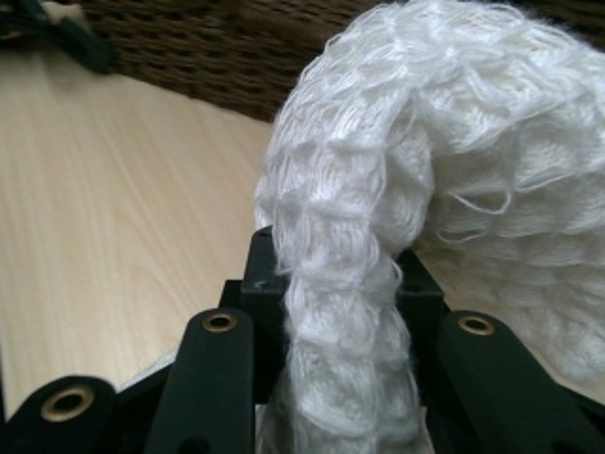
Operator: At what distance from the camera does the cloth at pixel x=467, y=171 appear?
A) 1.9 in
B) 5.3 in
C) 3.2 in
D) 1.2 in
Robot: C) 3.2 in
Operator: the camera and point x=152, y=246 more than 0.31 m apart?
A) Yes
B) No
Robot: B) No
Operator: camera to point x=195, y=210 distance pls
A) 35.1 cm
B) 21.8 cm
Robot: B) 21.8 cm
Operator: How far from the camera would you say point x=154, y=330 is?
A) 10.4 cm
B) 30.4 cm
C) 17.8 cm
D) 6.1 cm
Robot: C) 17.8 cm
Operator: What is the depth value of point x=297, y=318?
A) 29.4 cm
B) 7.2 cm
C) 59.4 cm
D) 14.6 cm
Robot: B) 7.2 cm
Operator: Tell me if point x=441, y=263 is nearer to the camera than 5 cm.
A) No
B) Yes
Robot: A) No
